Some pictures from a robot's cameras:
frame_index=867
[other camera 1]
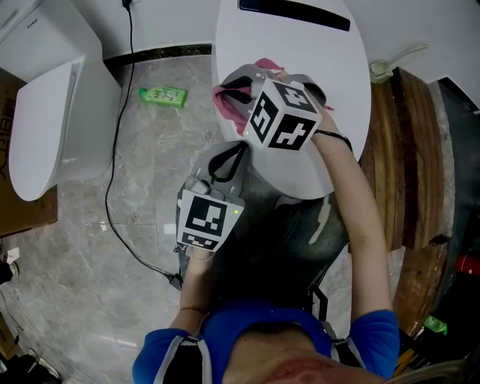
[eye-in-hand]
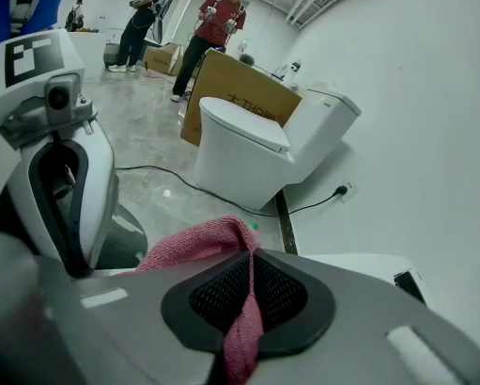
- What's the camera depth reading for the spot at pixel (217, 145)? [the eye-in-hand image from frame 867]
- 56.1 centimeters.
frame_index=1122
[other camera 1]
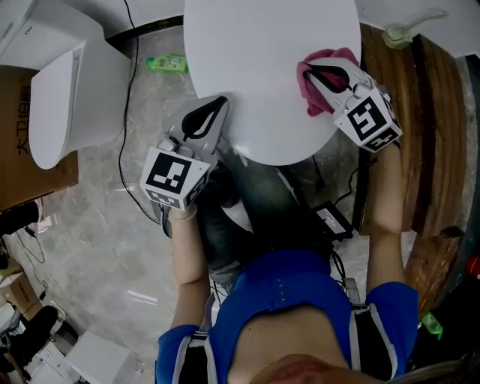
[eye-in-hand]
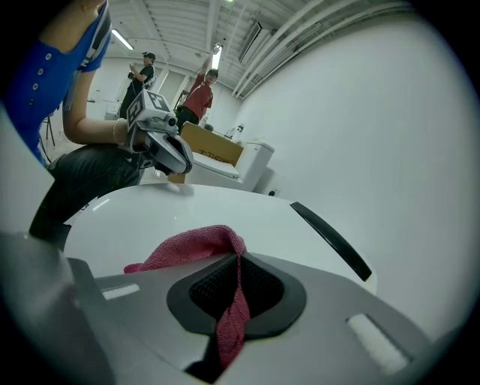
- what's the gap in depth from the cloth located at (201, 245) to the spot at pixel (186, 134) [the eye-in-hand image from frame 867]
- 83.9 centimeters.
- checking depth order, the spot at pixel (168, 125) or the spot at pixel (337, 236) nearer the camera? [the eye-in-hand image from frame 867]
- The spot at pixel (337, 236).
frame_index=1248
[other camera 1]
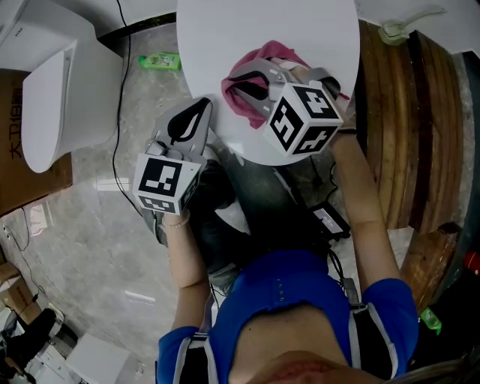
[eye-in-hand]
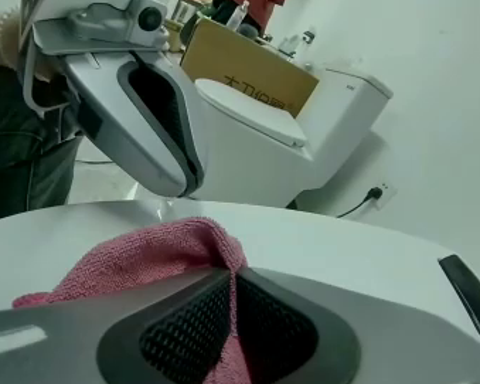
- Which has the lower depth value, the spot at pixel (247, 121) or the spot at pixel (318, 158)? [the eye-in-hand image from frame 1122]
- The spot at pixel (318, 158).
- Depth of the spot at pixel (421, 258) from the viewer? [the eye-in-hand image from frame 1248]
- 23.0 centimeters.
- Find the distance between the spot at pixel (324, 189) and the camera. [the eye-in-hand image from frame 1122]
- 49.1 centimeters.
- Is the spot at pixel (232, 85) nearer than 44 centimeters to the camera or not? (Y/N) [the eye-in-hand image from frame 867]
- N.
